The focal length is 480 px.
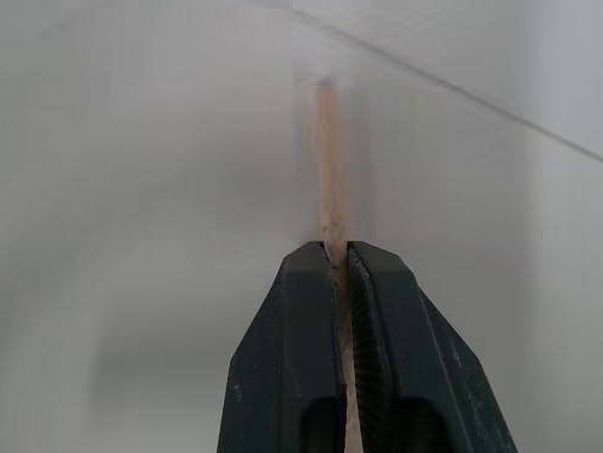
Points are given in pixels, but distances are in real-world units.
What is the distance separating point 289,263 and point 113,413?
0.051 metres

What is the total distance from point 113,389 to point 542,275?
0.101 meters

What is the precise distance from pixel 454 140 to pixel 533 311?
0.148ft

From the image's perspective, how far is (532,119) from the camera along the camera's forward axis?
0.405 feet

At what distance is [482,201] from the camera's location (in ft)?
0.383

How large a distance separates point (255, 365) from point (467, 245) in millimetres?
68

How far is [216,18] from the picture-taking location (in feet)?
0.374

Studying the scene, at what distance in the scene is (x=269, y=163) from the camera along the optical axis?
10.8 cm

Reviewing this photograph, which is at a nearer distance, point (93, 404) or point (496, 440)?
point (496, 440)

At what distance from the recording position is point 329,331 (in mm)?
67

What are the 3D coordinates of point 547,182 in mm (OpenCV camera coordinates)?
(62, -11, 122)

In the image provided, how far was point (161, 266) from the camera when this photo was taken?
103 millimetres

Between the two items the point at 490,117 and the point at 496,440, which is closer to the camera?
the point at 496,440

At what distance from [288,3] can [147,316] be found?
8.2 centimetres

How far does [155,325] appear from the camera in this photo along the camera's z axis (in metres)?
0.100

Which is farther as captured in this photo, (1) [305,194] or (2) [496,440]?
(1) [305,194]

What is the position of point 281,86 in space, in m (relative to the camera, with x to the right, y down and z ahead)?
(-0.005, -0.033, 0.112)

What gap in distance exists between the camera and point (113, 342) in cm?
9.9

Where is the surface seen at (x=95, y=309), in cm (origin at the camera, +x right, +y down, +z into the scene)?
(-4.4, 1.8, 10.0)

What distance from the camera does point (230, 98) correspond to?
0.361ft
